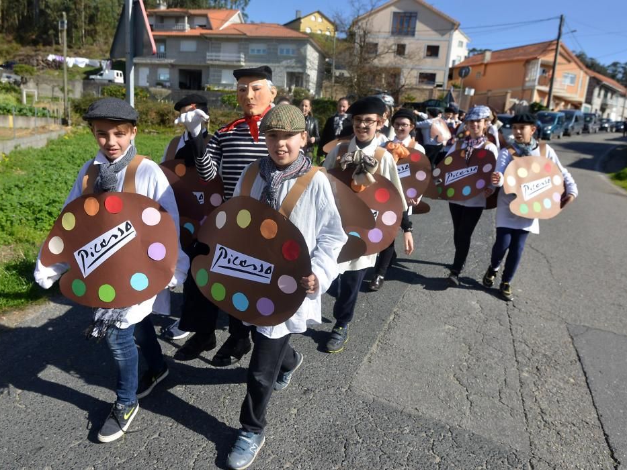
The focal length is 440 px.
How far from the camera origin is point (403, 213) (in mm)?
3726

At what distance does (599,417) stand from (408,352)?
52.4 inches

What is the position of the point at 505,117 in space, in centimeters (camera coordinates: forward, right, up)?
(2434, 1053, 646)

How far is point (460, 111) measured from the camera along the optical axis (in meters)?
12.0

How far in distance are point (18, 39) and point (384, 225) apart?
8162cm

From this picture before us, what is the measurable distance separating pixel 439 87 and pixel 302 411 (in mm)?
43646

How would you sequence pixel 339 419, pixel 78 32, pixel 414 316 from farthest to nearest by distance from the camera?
pixel 78 32
pixel 414 316
pixel 339 419

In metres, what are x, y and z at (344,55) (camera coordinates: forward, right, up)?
(33.60, 2.34, 13.62)

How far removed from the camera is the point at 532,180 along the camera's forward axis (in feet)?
14.9

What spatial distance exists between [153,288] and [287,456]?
1189mm

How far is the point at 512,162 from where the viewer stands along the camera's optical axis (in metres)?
4.53

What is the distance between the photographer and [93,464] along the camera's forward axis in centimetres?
233

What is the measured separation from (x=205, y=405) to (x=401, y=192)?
6.98 ft

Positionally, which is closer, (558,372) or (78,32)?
(558,372)

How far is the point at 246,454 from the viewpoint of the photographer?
2360mm

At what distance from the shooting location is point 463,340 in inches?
152

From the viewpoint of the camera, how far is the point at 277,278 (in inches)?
88.2

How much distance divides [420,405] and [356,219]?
1326 mm

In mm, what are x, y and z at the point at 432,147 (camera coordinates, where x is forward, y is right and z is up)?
(7642, 2048, 1510)

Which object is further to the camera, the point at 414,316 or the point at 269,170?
the point at 414,316

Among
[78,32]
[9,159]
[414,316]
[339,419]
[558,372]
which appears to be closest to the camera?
[339,419]

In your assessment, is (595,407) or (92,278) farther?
(595,407)

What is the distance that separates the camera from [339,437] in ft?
8.58
